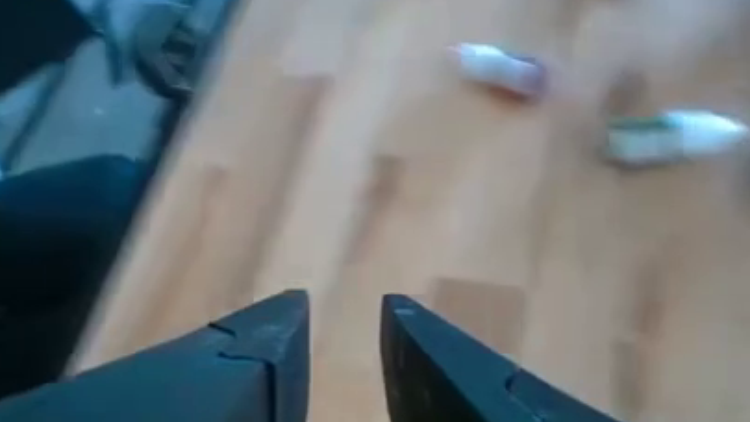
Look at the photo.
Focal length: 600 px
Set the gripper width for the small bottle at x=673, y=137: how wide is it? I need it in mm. 21 mm
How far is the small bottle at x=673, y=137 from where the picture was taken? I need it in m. 0.240 m
